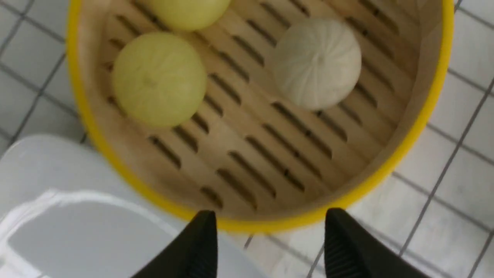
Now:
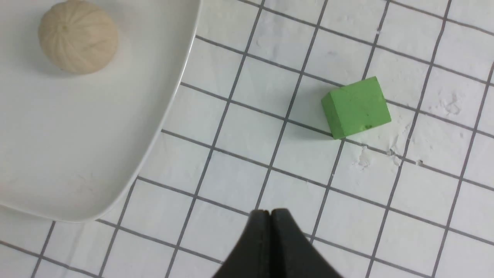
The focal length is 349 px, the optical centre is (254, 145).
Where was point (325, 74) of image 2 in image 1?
out of view
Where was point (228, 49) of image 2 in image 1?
out of view
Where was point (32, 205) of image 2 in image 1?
out of view
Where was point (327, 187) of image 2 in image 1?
out of view
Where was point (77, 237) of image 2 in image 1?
out of view
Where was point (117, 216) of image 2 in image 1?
out of view
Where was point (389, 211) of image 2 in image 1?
out of view
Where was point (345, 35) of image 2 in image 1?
out of view
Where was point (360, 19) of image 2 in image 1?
out of view
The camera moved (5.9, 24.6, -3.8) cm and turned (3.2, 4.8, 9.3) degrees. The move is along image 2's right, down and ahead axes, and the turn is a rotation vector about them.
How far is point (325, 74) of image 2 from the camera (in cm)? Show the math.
Match in image 1: out of view, so can't triangulate
Depth by eye ~ 28.7 cm
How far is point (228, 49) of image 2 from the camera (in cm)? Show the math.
Match in image 1: out of view, so can't triangulate
Depth by eye ~ 28.9 cm
